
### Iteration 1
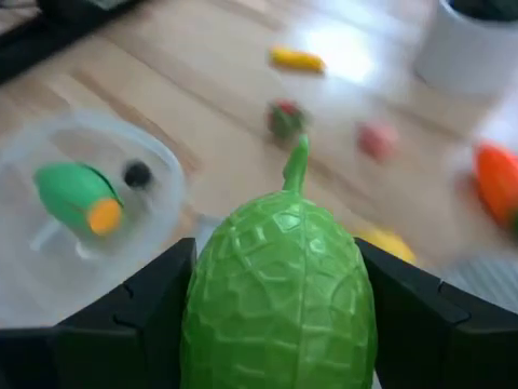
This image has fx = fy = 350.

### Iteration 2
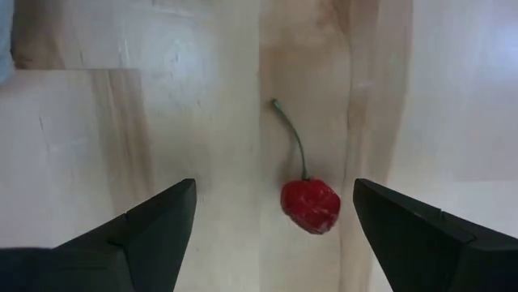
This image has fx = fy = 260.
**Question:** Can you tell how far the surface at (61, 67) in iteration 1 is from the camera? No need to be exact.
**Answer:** 437 mm

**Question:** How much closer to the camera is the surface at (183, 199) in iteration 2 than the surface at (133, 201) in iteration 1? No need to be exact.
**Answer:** 223 mm


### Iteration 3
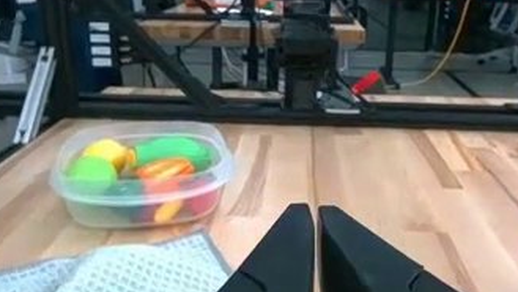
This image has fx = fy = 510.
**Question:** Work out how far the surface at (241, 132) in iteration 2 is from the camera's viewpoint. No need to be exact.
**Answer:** 107 mm

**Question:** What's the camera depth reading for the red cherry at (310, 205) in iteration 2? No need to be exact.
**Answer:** 97 mm

